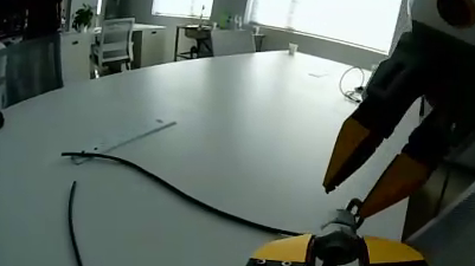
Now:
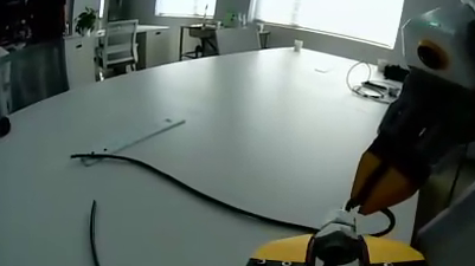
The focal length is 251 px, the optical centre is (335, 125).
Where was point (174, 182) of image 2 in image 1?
[164, 184]
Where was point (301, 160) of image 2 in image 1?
[291, 165]
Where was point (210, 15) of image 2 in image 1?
[206, 16]
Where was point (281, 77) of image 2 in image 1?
[275, 80]
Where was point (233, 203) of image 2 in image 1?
[222, 207]
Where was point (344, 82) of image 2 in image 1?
[337, 87]
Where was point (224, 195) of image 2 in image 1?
[213, 199]
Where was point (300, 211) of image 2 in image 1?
[288, 216]
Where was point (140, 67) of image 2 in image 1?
[135, 67]
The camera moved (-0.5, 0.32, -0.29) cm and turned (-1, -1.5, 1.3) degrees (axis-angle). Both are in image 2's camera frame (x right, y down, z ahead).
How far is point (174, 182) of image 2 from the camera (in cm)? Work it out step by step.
In image 1: (164, 184)
Lens distortion: too large to triangulate
Estimated depth ~ 36.3 cm
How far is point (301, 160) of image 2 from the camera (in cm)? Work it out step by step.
In image 1: (291, 165)
Lens distortion: small
Without the rotation = (291, 165) rotated by (1, 1.5, -1.3) degrees = (299, 161)
Parallax in x = 299 - 301 = -2 px, too small to triangulate
Estimated depth ~ 52.6 cm
